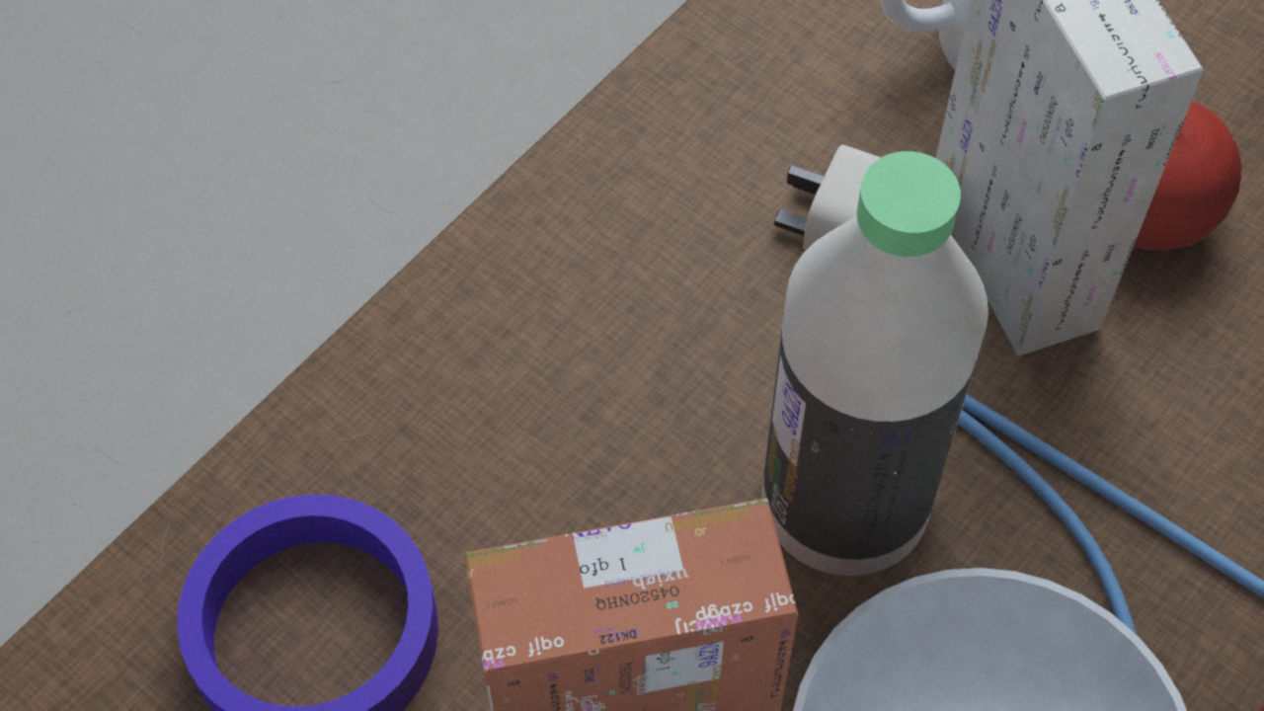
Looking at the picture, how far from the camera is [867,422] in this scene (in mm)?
633

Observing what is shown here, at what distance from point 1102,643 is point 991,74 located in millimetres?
216

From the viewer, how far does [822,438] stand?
65.5 centimetres

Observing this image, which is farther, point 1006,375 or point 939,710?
point 1006,375

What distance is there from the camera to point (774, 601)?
1.827ft

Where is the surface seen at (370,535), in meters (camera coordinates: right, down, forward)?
(-0.099, 0.068, 0.725)

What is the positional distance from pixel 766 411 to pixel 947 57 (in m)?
0.203

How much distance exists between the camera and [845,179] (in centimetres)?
79.2

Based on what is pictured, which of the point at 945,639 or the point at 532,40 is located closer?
the point at 945,639

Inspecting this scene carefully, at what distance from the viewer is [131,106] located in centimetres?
203.9

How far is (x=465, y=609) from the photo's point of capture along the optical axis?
0.732 m

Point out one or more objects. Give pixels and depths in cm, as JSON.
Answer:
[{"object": "box", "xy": [1061, 151], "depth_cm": 68.7}]

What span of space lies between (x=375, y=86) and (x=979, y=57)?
139.1 cm

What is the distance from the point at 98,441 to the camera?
1833 mm

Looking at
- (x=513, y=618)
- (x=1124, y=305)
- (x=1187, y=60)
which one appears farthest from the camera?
(x=1124, y=305)

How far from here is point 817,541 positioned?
71.9cm

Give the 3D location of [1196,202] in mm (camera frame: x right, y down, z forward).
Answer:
(227, -61, 771)

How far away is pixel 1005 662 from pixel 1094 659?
1.29 inches
